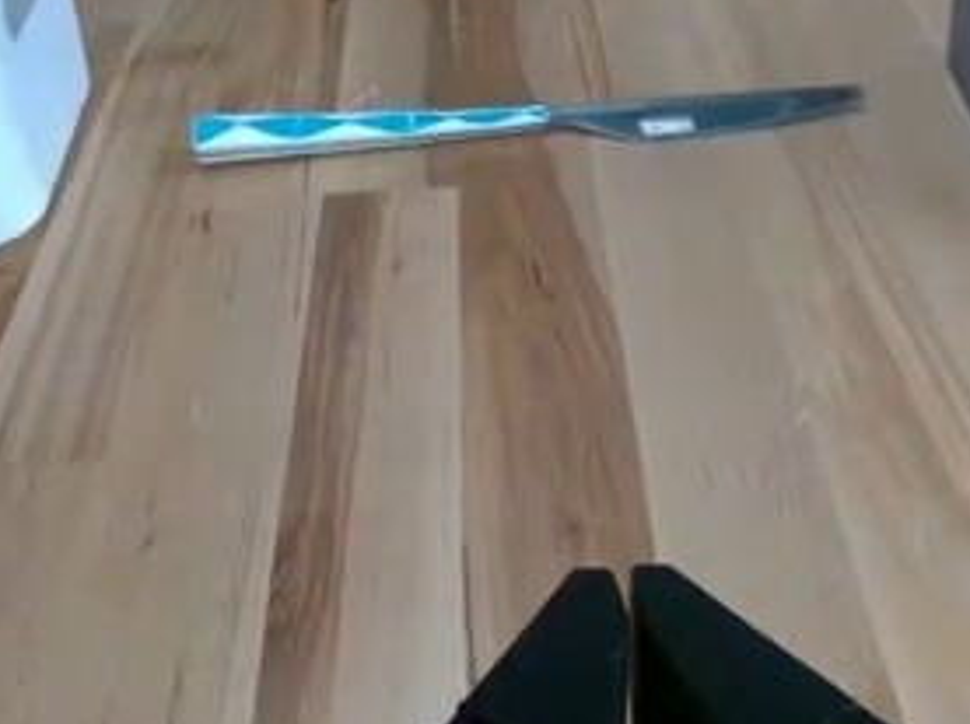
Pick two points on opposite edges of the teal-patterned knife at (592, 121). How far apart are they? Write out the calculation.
True span ≈ 22.6 cm
Opposite edges: (193, 139), (847, 110)
Span in pixels = sqrt((847 - 193)^2 + (139 - 110)^2) = 655 px
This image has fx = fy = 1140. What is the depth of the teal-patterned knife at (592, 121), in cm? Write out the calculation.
Distance from the camera = focal length * true span / span in pixels = 1140 * 22.6 / 655 = 39.3 cm
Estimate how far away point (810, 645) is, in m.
0.242
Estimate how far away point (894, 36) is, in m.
0.428
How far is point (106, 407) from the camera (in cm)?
30.3
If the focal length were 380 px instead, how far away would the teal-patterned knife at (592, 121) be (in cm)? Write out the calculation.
Distance from the camera = focal length * true span / span in pixels = 380 * 22.6 / 655 = 13.1 cm
